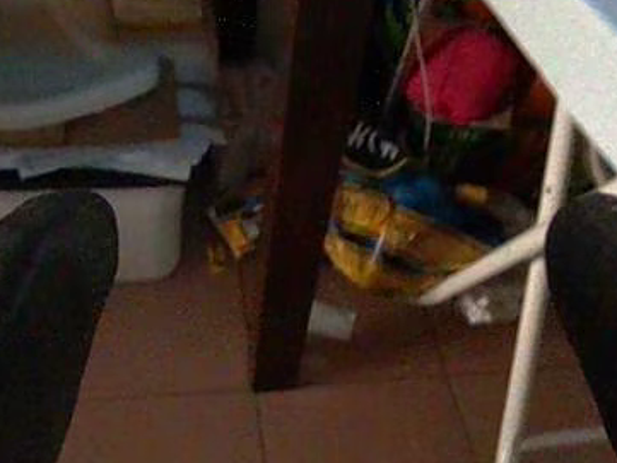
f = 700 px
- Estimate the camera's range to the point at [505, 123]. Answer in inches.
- 40.5 in
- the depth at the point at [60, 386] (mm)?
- 78 mm
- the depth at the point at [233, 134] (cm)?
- 99.0 cm
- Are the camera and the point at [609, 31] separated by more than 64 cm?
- no
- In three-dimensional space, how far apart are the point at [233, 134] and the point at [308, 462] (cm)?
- 45.4 cm
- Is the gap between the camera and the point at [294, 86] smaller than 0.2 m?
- no
